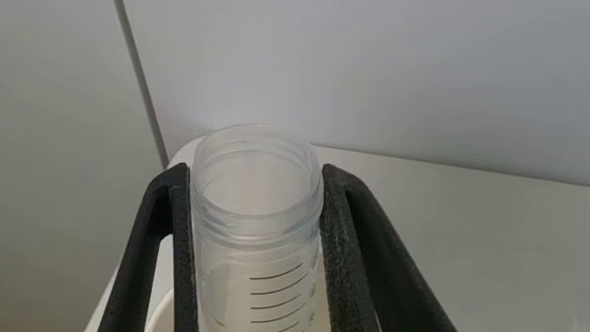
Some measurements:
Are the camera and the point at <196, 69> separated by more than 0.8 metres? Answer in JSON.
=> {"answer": false}
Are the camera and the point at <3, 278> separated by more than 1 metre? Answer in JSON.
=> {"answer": false}
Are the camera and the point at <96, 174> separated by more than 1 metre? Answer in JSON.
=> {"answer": false}
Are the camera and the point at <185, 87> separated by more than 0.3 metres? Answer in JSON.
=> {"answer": true}
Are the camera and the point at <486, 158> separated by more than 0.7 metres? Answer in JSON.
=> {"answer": false}
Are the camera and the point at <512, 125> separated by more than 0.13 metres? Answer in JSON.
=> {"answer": true}
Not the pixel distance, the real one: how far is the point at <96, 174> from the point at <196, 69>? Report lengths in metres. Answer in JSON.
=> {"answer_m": 0.172}
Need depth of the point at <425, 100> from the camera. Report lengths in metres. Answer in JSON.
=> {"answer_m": 0.317}
